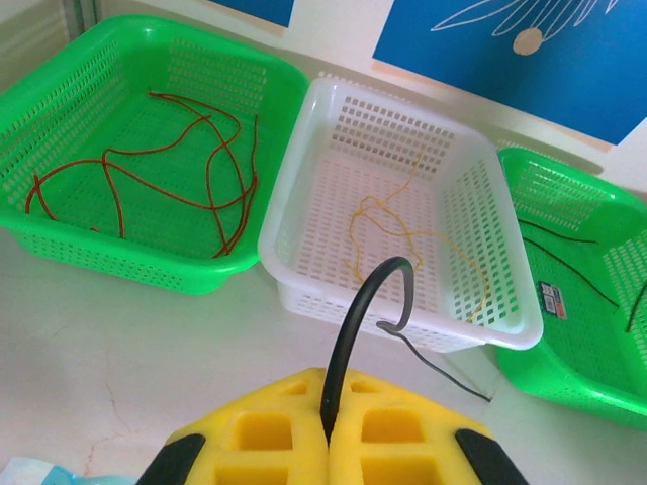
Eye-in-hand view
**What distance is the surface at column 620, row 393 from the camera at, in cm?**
around 34.2 centimeters

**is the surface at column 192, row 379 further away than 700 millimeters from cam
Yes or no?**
no

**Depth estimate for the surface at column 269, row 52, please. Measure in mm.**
around 573 millimeters

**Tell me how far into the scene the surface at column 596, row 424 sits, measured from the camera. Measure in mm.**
around 430 millimeters

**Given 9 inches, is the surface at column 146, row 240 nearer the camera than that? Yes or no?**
no

